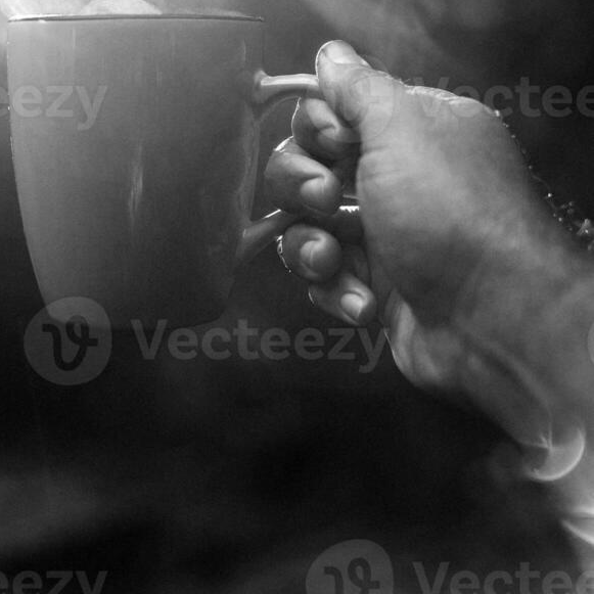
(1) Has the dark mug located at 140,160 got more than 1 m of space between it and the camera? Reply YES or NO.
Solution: NO
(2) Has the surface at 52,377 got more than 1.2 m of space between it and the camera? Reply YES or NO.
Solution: NO
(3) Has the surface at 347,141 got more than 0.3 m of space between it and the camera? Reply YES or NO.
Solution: YES
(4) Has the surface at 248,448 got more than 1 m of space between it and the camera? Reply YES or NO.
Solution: NO
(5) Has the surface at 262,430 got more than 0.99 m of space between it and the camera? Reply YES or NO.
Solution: NO
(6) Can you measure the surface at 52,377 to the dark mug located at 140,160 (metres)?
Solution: 0.18 m
